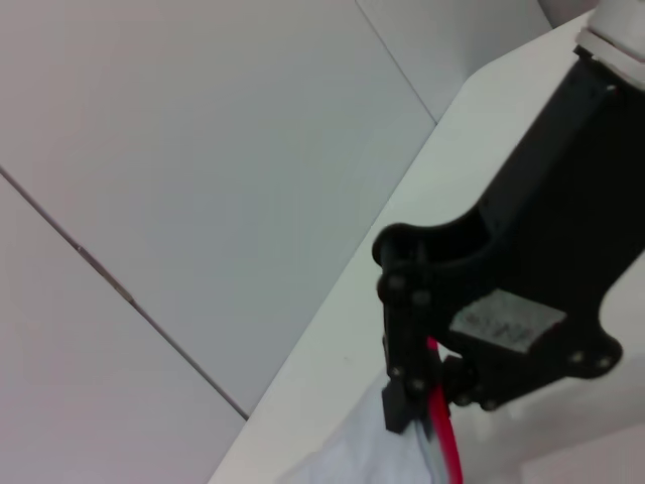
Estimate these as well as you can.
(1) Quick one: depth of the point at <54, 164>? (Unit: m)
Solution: 0.35 meters from the camera.
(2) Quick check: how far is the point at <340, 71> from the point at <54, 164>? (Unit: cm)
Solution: They're about 28 centimeters apart.
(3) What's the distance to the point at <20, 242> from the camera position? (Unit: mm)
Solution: Depth: 334 millimeters.
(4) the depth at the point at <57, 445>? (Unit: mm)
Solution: Estimated at 332 millimeters.
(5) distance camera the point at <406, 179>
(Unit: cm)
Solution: About 58 centimeters.
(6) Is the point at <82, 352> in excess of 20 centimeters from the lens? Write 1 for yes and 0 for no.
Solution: 1
